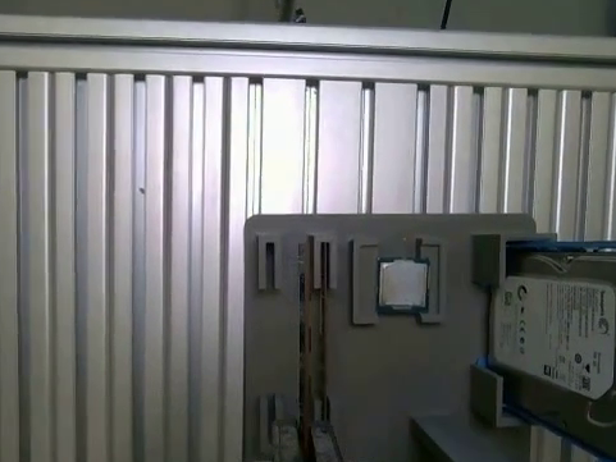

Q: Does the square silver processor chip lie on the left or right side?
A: right
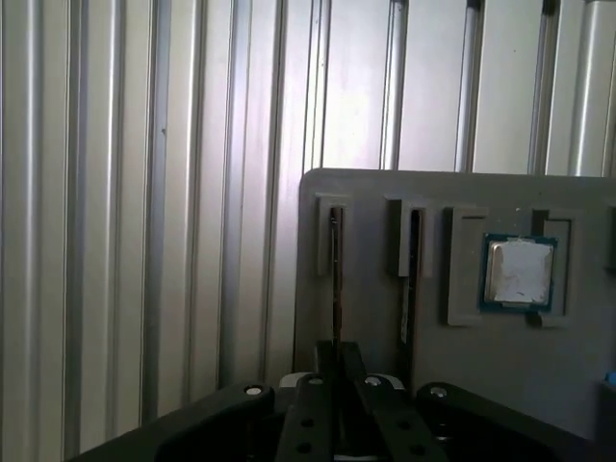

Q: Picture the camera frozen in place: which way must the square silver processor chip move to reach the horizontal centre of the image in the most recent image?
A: left
